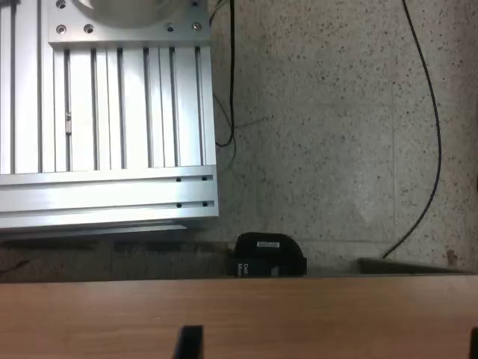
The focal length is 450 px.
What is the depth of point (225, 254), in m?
1.291
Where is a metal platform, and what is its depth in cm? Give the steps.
Pixel: (107, 121)
Edges: (103, 24), (109, 227)
Apparent size = √((109 - 103)² + (227 - 24)²) = 203 px
Physical size ≈ 24.3 cm
Depth = focal length × physical size / apparent size = 450 × 24.3 / 203 = 53.9 cm
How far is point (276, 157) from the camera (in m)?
1.337
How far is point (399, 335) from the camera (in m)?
0.579
